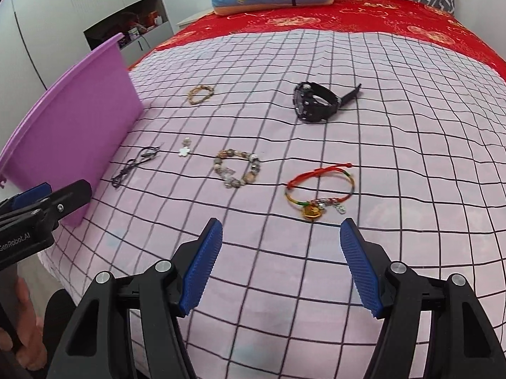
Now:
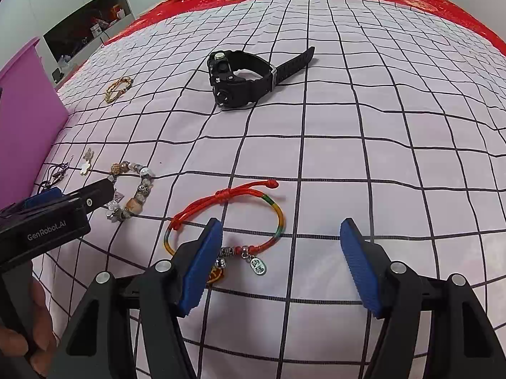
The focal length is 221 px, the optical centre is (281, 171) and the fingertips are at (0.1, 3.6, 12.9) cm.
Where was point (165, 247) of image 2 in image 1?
[288, 199]
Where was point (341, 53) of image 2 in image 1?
[378, 88]
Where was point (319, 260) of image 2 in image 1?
[374, 207]
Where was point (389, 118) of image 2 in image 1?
[409, 135]
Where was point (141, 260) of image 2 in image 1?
[261, 210]
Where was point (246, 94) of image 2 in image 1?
[322, 114]
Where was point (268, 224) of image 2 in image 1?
[345, 188]
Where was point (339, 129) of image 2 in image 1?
[380, 140]
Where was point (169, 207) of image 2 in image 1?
[281, 177]
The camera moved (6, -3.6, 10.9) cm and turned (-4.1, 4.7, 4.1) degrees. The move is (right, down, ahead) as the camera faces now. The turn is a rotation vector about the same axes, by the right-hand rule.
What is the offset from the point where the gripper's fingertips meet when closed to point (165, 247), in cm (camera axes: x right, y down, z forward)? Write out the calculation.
In image 1: (288, 199)
Lens distortion: too large to triangulate
Depth by eye ≈ 12.1 cm
Right of the camera ≈ -7.4 cm
Down from the camera ≈ 4.8 cm
Offset = (right, down, depth) - fingertips = (-7.4, 4.8, 12.1) - (0.1, 3.6, 12.9) = (-7.5, 1.2, -0.8) cm
Would closing now pinch that exact spot? no
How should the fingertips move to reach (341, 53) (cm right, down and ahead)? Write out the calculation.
In image 1: (378, 88)
Lens distortion: too large to triangulate
Depth by eye ≈ 24.4 cm
Right of the camera ≈ 7.6 cm
Down from the camera ≈ -15.1 cm
Offset = (right, down, depth) - fingertips = (7.6, -15.1, 24.4) - (0.1, 3.6, 12.9) = (7.5, -18.7, 11.5) cm
Would closing now pinch that exact spot? no
